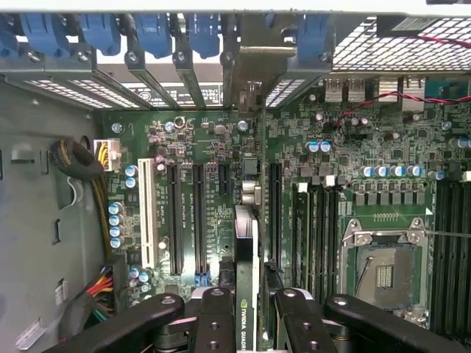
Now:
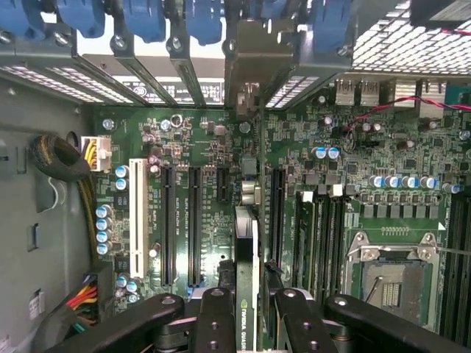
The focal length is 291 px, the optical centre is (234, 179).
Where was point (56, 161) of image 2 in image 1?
[74, 162]
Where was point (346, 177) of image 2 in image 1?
[339, 169]
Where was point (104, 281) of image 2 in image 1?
[118, 272]
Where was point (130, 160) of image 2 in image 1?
[139, 160]
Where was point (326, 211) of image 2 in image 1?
[320, 200]
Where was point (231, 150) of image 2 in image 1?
[231, 147]
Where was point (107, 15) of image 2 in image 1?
[122, 36]
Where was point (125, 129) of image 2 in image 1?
[132, 131]
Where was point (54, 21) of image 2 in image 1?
[76, 41]
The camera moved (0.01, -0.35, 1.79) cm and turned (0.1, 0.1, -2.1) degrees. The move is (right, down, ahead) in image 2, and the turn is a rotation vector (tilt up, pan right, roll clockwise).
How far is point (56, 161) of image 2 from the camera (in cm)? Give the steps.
Same point in image 1: (74, 162)
Lens distortion: small
With the camera's turn undone = (74, 162) rotated by (-0.1, -0.1, 2.1) degrees = (74, 157)
Disparity in x = 74 - 56 = 18 px
Pixels from centre = 74 - 234 = -160 px
Depth = (focal length * move right - pixels from centre * move ahead) / disparity = (291 * 0.01 - (-160) * 1.79) / 18 = (2.91 - (-286.4)) / 18 = 289.31 / 18 = 16.1 cm
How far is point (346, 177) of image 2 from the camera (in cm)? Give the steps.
Same point in image 1: (339, 169)
Lens distortion: small
With the camera's turn undone = (339, 169) rotated by (-0.1, -0.1, 2.1) degrees = (339, 173)
Disparity in x = 339 - 346 = -7 px, too small to triangulate
Depth by eye ~ 22.2 cm
